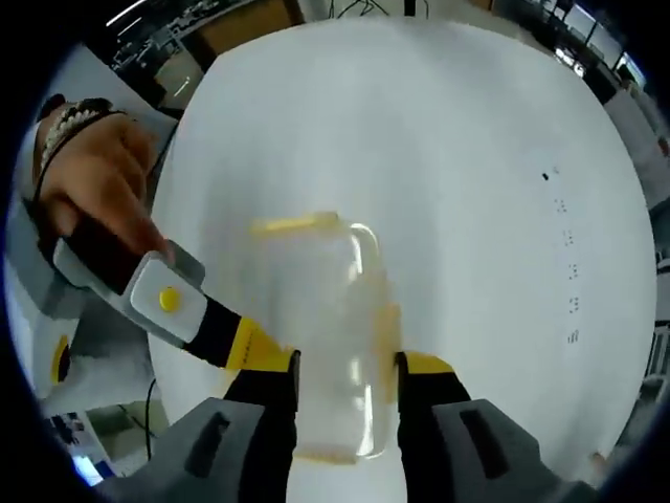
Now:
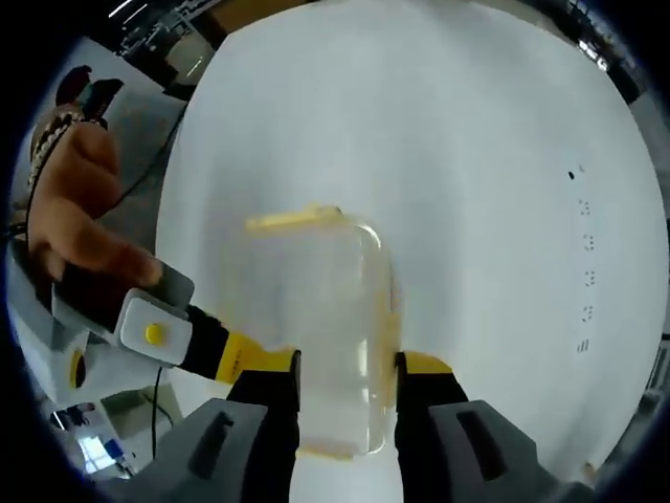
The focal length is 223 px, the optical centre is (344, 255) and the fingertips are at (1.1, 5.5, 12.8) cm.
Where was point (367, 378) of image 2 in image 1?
[368, 379]
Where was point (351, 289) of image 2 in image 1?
[351, 291]
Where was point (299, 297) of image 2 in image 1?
[299, 300]
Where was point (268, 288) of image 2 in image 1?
[268, 289]
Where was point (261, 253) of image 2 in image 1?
[261, 255]
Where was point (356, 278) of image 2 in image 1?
[355, 280]
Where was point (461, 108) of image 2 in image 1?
[441, 122]
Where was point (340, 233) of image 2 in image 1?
[338, 237]
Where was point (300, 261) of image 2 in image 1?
[298, 264]
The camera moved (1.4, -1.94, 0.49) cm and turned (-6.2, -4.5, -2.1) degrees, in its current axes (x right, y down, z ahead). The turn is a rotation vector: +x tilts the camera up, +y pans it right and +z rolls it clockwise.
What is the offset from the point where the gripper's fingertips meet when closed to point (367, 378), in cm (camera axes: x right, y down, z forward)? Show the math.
Same point in image 1: (368, 379)
Lens distortion: large, but it has little effect on this depth
Without the rotation = (368, 379) rotated by (6.2, 4.5, 2.1) degrees = (380, 351)
Shift in y = 351 − 378 = -27 px
Pixels from centre = 351 − 255 = 96 px
Depth = (focal length × move down − pixels from centre × move ahead) / shift = (223 × (-1.94) − 96 × 0.49) / (-27) = (-432.62 − 47.04) / (-27) = -479.66 / (-27) = 17.8 cm
Right of the camera ≈ 2.1 cm
Down from the camera ≈ 11.2 cm
Offset = (right, down, depth) − fingertips = (2.1, 11.2, 17.8) − (1.1, 5.5, 12.8) = (1.0, 5.7, 5.0) cm
Between the fingers? no
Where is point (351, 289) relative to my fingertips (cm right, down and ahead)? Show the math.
Same point in image 1: (351, 291)
Lens distortion: small
Without the rotation = (351, 291) rotated by (6.2, 4.5, 2.1) degrees = (368, 267)
Shift in y = 267 − 289 = -22 px
Pixels from centre = 267 − 255 = 12 px
Depth = (focal length × move down − pixels from centre × move ahead) / shift = (223 × (-1.94) − 12 × 0.49) / (-22) = (-432.62 − 5.88) / (-22) = -438.5 / (-22) = 19.9 cm
Right of the camera = (x − centre x) × depth / focal length = (351 − 344) × 19.9 / 223 = 0.6 cm
Down from the camera = (y − centre y) × depth / focal length = (289 − 255) × 19.9 / 223 = 3.0 cm
Offset = (right, down, depth) − fingertips = (0.6, 3.0, 19.9) − (1.1, 5.5, 12.8) = (-0.5, -2.5, 7.1) cm
Between the fingers? no
